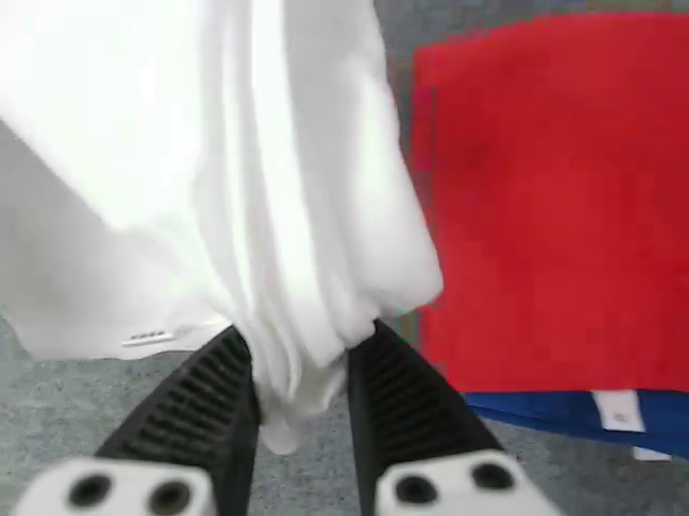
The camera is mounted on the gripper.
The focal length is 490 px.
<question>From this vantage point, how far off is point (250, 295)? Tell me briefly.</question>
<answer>Estimated at 101 mm.</answer>
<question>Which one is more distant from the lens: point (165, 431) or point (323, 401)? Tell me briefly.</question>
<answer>Point (323, 401), by depth.</answer>
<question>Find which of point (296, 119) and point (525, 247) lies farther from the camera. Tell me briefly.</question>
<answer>Point (525, 247) is further away.</answer>
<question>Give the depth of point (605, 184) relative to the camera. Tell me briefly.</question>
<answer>Looks like 189 mm.</answer>
